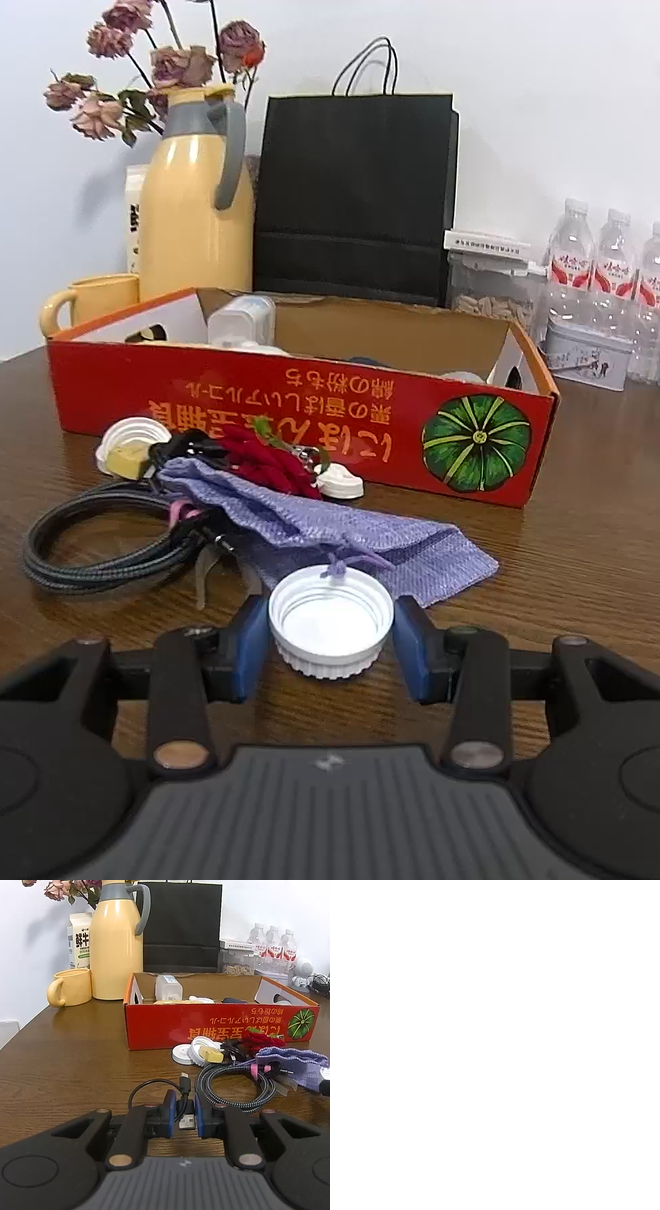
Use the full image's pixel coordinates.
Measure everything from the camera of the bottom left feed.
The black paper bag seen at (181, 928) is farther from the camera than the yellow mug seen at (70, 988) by 9.9 centimetres.
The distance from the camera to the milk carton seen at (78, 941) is 52.8 centimetres.
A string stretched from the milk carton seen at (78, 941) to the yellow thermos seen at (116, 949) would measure 15.2 centimetres.
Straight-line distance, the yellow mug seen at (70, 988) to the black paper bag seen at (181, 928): 35.3 centimetres.
